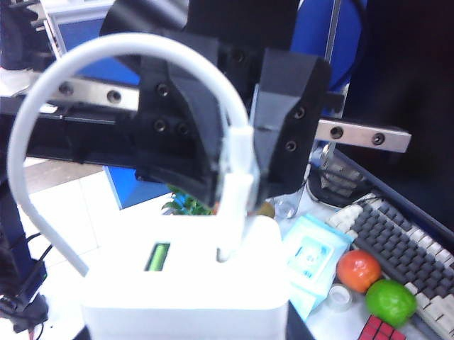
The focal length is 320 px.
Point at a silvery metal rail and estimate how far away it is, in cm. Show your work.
Location: (361, 134)
Opposite edges: (361, 146), (365, 124)
Span in the image = √((365 − 361)² + (146 − 124)²) = 22 px
True span ≈ 1.2 cm
Distance from the camera = focal length × true span / span in the image = 320 × 1.2 / 22 = 17.5 cm
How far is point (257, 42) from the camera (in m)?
0.158
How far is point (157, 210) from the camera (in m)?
0.799
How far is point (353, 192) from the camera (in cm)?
76.6
